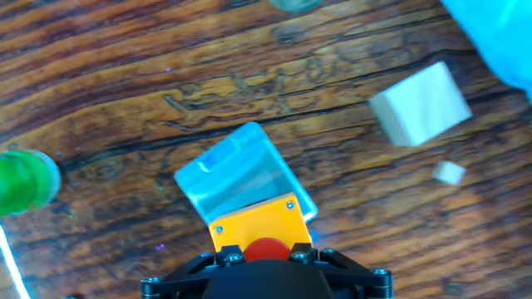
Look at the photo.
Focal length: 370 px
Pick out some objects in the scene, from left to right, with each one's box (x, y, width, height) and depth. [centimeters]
1. green bottle: [0, 150, 61, 66]; 36.8 cm
2. clear blue plastic case: [175, 122, 143, 103]; 40.8 cm
3. small white cube: [369, 61, 103, 85]; 35.4 cm
4. small white cube: [432, 161, 34, 24]; 39.9 cm
5. blue plastic bag: [441, 0, 91, 102]; 34.6 cm

